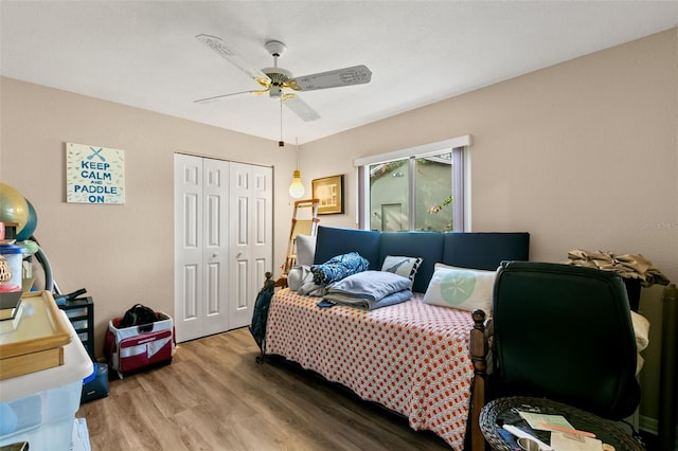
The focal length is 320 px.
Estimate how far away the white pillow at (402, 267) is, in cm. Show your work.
Endpoints: (384, 258), (417, 270)
Real size ≈ 32.0 cm
Size in the image = √((417 − 384)² + (270 − 258)²) = 35 px
Depth = focal length × real size / size in the image = 320 × 32.0 / 35 = 292.6 cm
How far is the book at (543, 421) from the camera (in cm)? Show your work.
Endpoints: (518, 412), (575, 429)
Real size ≈ 21.6 cm
Size in the image = √((575 − 518)² + (429 − 412)²) = 59 px
Depth = focal length × real size / size in the image = 320 × 21.6 / 59 = 117.2 cm
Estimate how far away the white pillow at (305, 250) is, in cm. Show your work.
Endpoints: (306, 235), (303, 266)
Real size ≈ 33.6 cm
Size in the image = √((306 − 303)² + (266 − 235)²) = 31 px
Depth = focal length × real size / size in the image = 320 × 33.6 / 31 = 346.8 cm
